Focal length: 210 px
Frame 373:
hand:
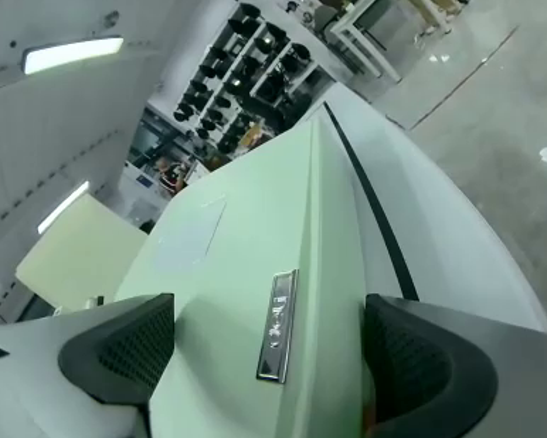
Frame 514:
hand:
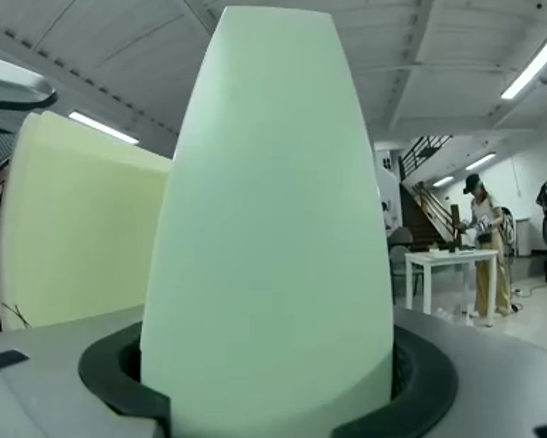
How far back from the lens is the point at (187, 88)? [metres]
The camera is 2.41 metres from the point at (187, 88).
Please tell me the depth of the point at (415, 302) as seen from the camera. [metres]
Around 2.65 metres.
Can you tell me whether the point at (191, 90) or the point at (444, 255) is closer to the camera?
the point at (444, 255)
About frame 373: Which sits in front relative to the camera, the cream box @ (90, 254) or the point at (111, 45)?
Closer: the cream box @ (90, 254)
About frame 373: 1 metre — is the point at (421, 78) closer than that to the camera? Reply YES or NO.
NO
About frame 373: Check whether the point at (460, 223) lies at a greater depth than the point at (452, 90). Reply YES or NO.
NO
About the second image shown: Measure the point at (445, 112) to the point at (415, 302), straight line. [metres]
I'd say 3.08 metres.
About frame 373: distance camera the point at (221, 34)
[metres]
Looks like 2.16 metres.
